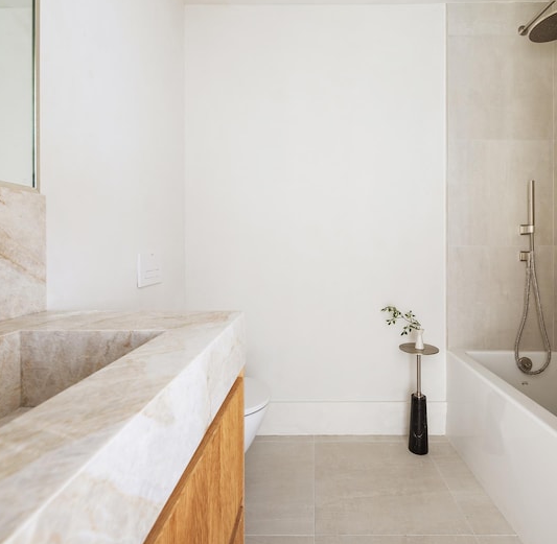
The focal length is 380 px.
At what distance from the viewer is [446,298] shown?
6.89 ft

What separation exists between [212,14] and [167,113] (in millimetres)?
712

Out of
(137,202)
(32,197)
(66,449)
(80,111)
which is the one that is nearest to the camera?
(66,449)

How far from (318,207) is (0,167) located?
153 centimetres

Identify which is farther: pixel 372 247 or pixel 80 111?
pixel 372 247

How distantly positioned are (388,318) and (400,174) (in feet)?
2.68

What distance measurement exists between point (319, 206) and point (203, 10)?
4.21 ft

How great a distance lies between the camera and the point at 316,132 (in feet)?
6.85

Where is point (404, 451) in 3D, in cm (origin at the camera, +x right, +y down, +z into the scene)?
(66, 93, 197)

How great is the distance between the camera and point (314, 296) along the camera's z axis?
2135 millimetres

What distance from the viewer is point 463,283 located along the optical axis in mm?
2088

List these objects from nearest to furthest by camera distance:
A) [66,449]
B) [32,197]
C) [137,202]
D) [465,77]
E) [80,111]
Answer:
[66,449] → [32,197] → [80,111] → [137,202] → [465,77]

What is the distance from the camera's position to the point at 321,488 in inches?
66.7

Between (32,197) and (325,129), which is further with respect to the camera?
(325,129)

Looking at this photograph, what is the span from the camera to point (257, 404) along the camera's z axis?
5.07 feet

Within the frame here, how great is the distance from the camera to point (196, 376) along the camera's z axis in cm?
53

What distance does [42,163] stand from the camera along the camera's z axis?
0.99 metres

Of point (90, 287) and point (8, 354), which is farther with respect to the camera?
point (90, 287)

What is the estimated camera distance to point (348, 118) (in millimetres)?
2074

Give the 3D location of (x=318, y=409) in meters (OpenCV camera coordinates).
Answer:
(0.23, 0.77, 2.15)

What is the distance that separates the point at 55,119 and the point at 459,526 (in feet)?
6.38

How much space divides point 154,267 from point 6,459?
1483 millimetres

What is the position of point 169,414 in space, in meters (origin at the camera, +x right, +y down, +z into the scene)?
(-0.12, 0.16, 0.43)
